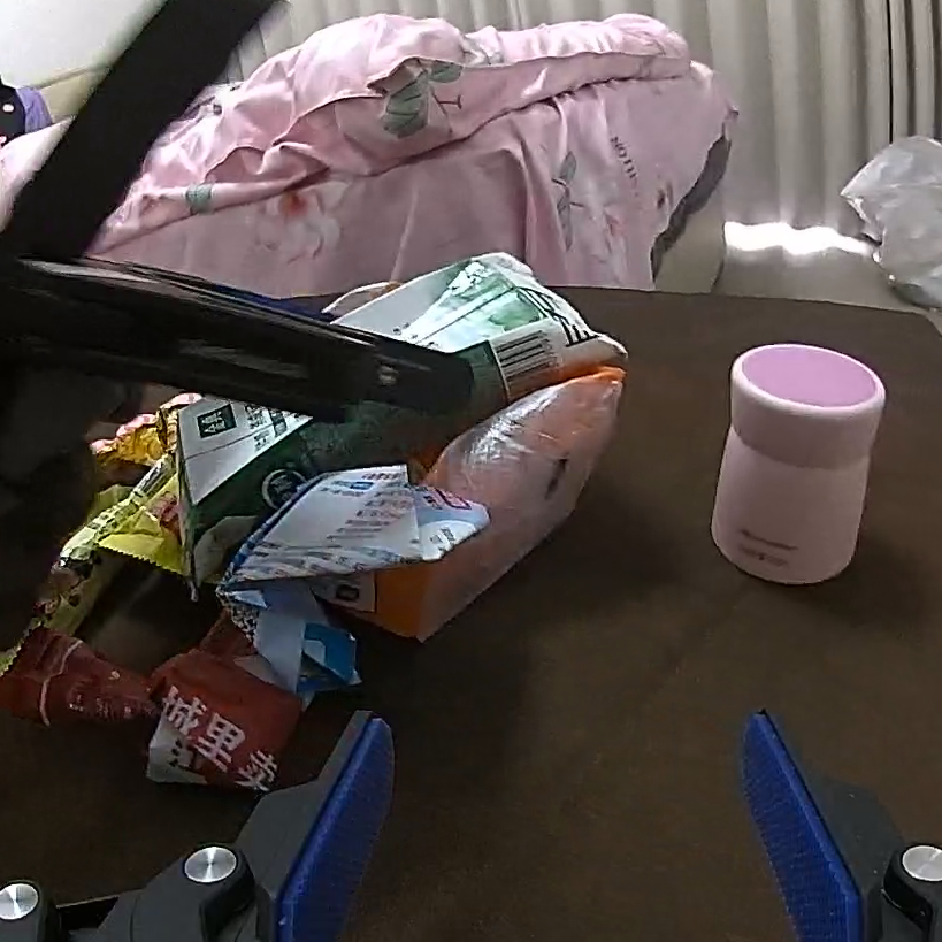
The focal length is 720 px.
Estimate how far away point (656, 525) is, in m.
0.256
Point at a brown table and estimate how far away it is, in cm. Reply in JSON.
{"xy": [680, 646], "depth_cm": 21.0}
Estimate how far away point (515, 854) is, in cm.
15.9
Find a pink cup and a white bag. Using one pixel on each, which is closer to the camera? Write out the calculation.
Pink cup: at (802, 462), depth ~ 20.5 cm
White bag: at (917, 222), depth ~ 143.3 cm
Depths: 20.5 < 143.3
Answer: pink cup
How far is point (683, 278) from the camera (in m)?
1.271
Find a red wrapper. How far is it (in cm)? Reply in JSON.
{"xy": [186, 712], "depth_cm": 16.2}
